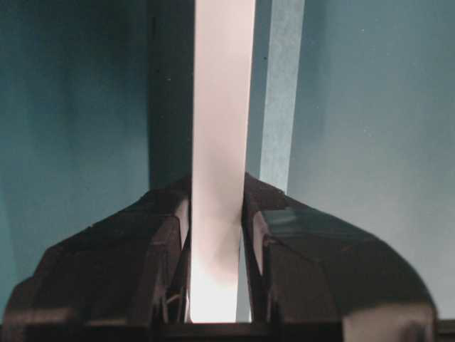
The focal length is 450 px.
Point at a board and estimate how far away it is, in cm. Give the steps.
Position in the image: (222, 107)
Edge pixels: (192, 160), (245, 161)
Size in pixels = sqrt((245 - 192)^2 + (161 - 160)^2) = 53 px
Actual size ≈ 1.5 cm
Depth = focal length * actual size / size in pixels = 450 * 1.5 / 53 = 12.7 cm
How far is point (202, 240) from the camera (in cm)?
13.4
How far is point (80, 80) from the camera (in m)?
0.178
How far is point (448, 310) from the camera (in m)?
0.214
